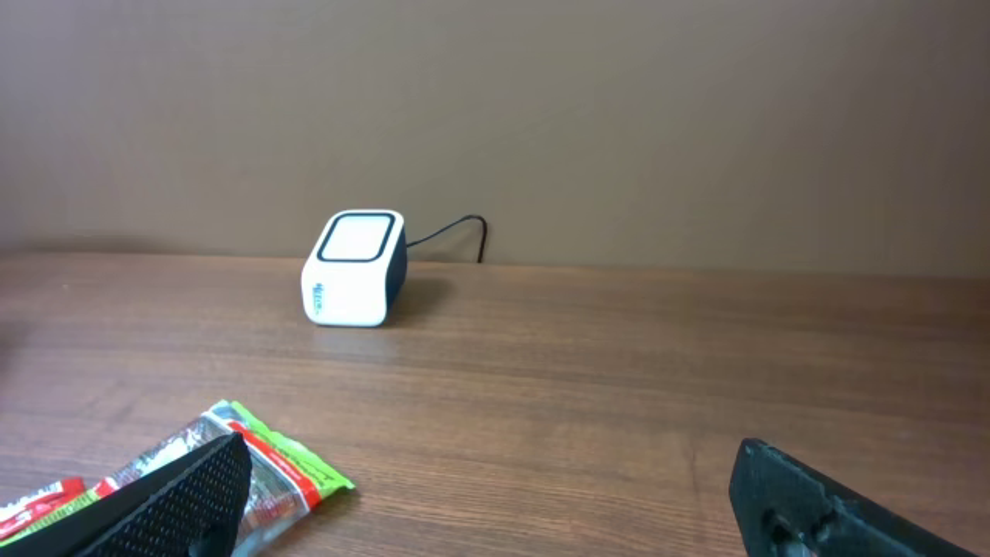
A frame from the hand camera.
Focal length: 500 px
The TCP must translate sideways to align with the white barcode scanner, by five inches to the left.
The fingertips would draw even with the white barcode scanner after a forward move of fifteen inches.
